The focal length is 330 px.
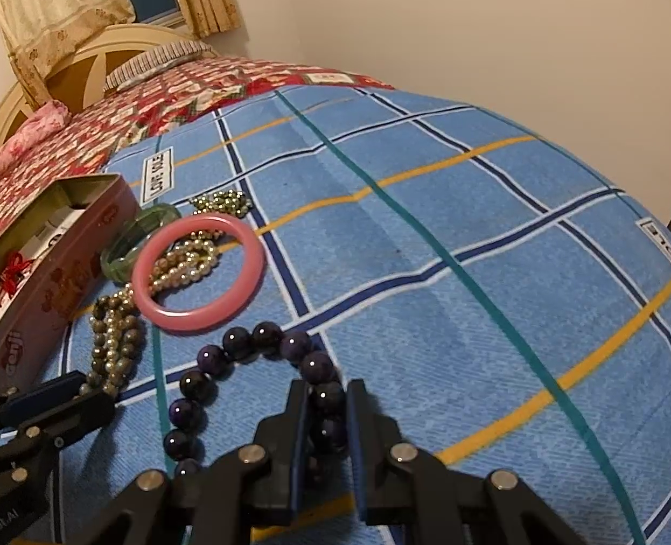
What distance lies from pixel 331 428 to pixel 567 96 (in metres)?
1.199

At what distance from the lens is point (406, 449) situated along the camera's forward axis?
72mm

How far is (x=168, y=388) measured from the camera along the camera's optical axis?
0.135 m

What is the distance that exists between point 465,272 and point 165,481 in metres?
0.146

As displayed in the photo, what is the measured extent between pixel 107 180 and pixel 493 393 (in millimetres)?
304

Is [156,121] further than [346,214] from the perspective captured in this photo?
Yes

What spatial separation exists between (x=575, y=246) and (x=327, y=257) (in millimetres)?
138

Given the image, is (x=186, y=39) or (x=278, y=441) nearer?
(x=278, y=441)

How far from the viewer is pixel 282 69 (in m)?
0.631

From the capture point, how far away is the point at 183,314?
0.152 metres

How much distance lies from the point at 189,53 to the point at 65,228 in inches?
69.89

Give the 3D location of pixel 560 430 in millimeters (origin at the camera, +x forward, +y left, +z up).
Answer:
(90, -84, -55)

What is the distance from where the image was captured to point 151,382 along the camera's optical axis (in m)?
0.138

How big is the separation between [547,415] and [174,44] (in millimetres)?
2160

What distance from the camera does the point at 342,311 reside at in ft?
0.486

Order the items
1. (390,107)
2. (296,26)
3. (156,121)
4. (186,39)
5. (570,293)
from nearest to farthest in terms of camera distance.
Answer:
(570,293) < (390,107) < (156,121) < (186,39) < (296,26)

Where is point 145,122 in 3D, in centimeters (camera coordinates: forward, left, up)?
(46.1, 32.2, 27.0)

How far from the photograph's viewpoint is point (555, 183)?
0.183 m

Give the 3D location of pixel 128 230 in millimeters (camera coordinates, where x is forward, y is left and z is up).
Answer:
(215, 156, 36)

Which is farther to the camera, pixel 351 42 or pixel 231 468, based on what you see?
pixel 351 42

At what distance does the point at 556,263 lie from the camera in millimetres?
142

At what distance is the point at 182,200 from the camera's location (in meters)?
0.247

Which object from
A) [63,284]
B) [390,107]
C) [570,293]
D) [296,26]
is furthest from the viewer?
[296,26]
